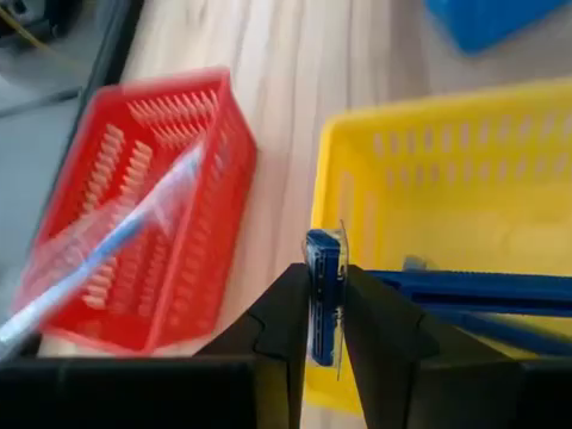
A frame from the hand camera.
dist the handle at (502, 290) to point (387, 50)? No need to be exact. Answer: 7 inches
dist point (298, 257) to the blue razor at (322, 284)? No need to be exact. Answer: 5 inches
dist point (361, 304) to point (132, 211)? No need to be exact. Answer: 7 inches
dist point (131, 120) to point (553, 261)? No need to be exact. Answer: 10 inches
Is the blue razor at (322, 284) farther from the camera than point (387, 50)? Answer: no
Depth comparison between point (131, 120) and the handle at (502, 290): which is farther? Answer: point (131, 120)
